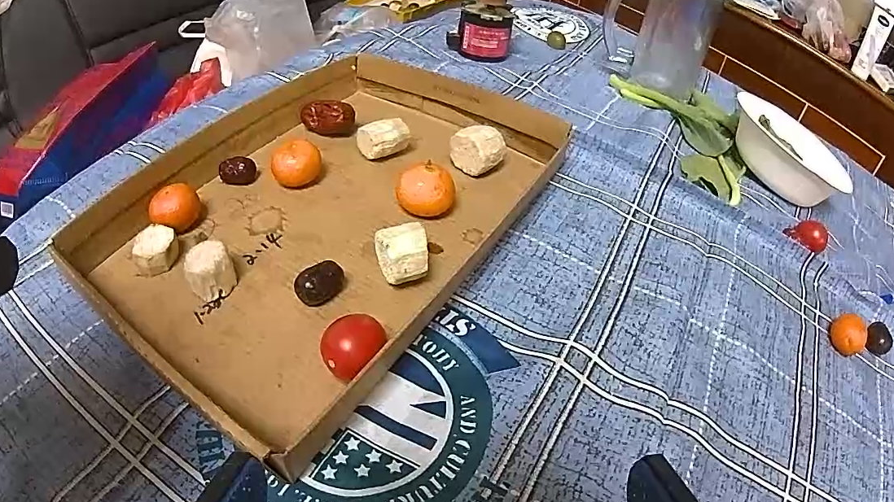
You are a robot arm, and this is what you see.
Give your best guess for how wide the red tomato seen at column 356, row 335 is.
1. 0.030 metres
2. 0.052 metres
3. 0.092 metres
1
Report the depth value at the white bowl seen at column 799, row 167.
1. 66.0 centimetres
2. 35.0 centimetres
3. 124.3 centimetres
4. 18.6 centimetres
2
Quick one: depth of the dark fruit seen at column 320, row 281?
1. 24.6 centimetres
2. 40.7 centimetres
1
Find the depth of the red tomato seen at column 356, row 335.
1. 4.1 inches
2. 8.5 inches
2
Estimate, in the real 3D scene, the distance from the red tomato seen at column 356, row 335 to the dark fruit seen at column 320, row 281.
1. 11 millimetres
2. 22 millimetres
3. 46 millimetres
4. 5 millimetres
3
